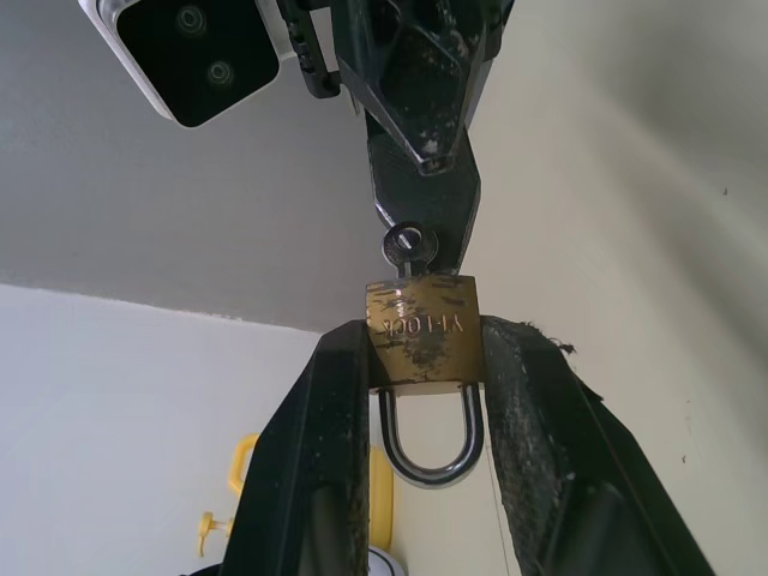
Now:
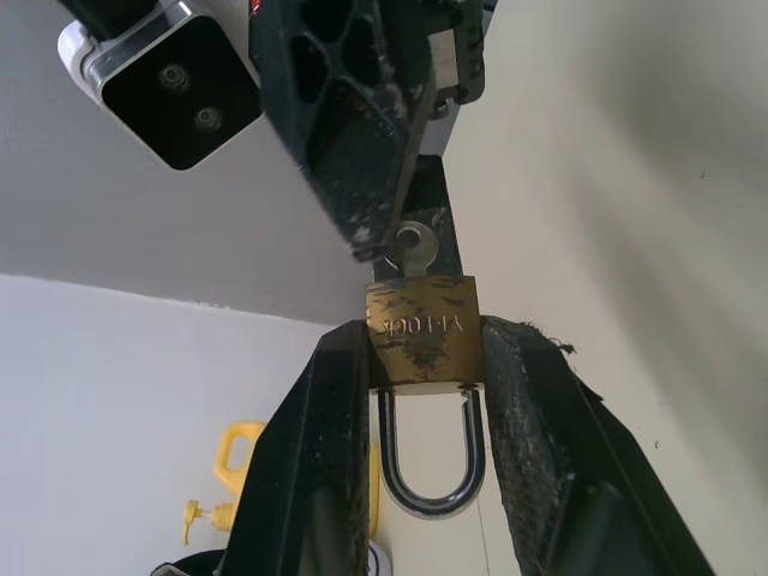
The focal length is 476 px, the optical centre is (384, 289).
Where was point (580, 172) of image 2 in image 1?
[589, 180]
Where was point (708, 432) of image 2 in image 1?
[727, 441]
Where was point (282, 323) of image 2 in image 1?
[292, 333]
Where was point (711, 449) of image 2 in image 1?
[730, 458]
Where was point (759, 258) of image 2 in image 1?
out of view
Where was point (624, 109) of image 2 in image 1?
[632, 118]
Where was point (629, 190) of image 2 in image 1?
[639, 198]
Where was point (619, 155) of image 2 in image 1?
[628, 163]
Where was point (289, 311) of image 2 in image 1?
[299, 321]
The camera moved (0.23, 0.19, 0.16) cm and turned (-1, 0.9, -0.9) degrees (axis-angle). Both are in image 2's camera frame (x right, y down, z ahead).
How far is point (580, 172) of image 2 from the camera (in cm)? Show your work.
Same point in image 1: (589, 180)
Lens distortion: small
With the camera's turn undone = (589, 180) rotated by (1, -0.9, 0.9) degrees = (583, 175)
Shift in x = 583 - 580 = 3 px, too small to triangulate
Estimated depth ≈ 29.1 cm
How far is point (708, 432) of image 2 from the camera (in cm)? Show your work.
Same point in image 1: (727, 441)
Lens distortion: small
With the camera's turn undone = (727, 441) rotated by (1, -0.9, 0.9) degrees = (712, 435)
Shift in x = 712 - 708 = 4 px, too small to triangulate
Estimated depth ≈ 17.6 cm
